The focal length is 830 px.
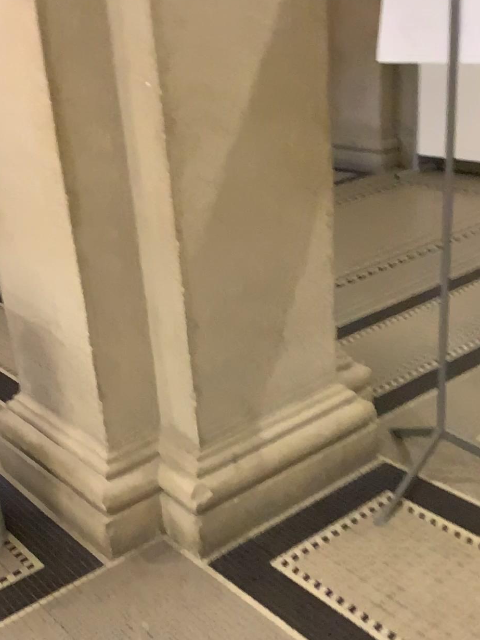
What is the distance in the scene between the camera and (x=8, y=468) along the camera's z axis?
2.66 meters

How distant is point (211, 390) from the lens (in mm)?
2217

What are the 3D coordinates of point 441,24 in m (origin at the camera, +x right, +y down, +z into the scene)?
(0.50, -0.73, 2.10)

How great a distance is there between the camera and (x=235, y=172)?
209 cm

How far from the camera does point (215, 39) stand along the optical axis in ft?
6.44

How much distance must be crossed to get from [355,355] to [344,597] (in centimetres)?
147

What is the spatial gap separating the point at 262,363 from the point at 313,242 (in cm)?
36

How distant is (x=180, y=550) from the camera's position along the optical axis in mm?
2267

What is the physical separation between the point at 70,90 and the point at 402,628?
4.87 feet

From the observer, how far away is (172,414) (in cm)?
224

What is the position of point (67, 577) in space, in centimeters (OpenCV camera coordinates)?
(-47, 70, 222)

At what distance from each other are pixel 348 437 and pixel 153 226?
0.94 metres

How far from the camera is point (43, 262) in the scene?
7.24 feet

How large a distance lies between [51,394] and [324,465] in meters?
0.85

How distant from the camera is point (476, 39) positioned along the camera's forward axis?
2052 millimetres

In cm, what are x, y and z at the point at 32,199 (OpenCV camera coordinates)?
(-54, -31, 215)

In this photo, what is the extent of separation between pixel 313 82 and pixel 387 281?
6.99 ft

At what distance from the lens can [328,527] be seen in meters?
2.35
